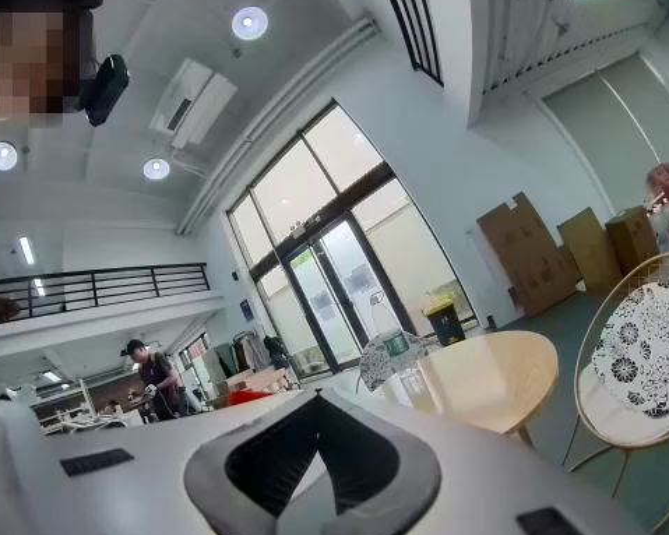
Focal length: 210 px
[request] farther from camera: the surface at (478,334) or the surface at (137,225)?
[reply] the surface at (137,225)
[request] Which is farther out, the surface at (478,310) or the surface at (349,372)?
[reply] the surface at (349,372)
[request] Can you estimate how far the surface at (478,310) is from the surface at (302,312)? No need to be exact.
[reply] 9 ft
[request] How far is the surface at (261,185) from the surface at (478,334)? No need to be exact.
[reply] 15 ft
